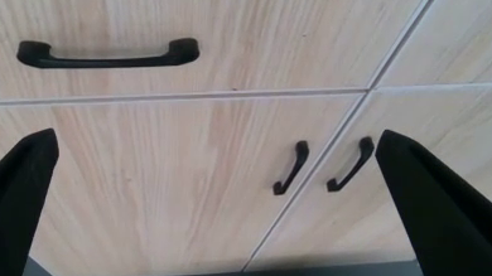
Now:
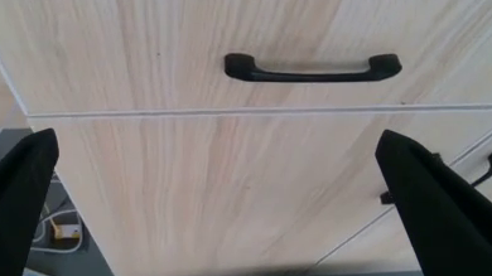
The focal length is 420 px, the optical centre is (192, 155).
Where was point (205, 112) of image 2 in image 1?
[35, 102]
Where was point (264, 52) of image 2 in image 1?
[56, 39]
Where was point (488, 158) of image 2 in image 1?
[359, 146]
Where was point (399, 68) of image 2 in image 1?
[197, 52]
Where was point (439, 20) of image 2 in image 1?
[217, 3]
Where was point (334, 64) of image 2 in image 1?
[137, 50]
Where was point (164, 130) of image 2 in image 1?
[5, 120]
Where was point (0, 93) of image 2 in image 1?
out of view
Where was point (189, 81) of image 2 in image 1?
out of view
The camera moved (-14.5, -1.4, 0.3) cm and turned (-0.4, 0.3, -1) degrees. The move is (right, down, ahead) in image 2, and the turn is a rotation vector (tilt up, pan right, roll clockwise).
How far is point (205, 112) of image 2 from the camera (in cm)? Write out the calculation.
In image 1: (35, 102)
Lens distortion: small
Corrected for the turn = (35, 102) rotated by (0.4, -0.3, 1) degrees = (33, 96)
Disparity in x = 33 - 205 = -172 px
Pixels from centre = 33 - 192 = -159 px
Depth = (focal length * move right - pixels from centre * move ahead) / disparity = (420 * (-14.5) - (-159) * 0.3) / (-172) = (-6090 - (-47.7)) / (-172) = -6042.3 / (-172) = 35.1 cm
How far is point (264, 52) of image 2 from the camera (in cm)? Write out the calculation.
In image 1: (56, 39)
Lens distortion: small
Corrected for the turn = (56, 39) rotated by (0.4, -0.3, 1) degrees = (55, 33)
Disparity in x = 55 - 264 = -209 px
Pixels from centre = 55 - 192 = -137 px
Depth = (focal length * move right - pixels from centre * move ahead) / disparity = (420 * (-14.5) - (-137) * 0.3) / (-209) = (-6090 - (-41.1)) / (-209) = -6048.9 / (-209) = 28.9 cm
